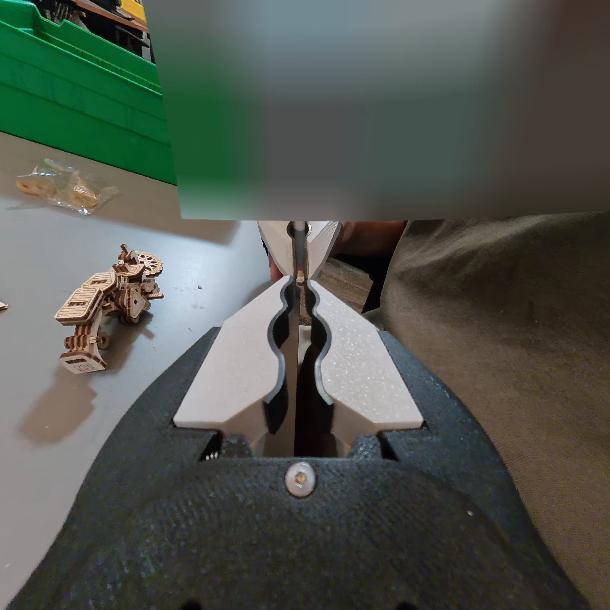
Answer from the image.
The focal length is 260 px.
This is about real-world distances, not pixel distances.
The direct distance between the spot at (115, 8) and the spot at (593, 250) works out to 402.7 cm.
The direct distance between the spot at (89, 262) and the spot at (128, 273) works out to 6.1 cm.
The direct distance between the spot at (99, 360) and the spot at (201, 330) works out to 7.3 cm.
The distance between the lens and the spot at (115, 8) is 238.2 cm.
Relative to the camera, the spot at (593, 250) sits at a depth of 11.5 cm.
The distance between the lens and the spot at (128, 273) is 17.9 cm.
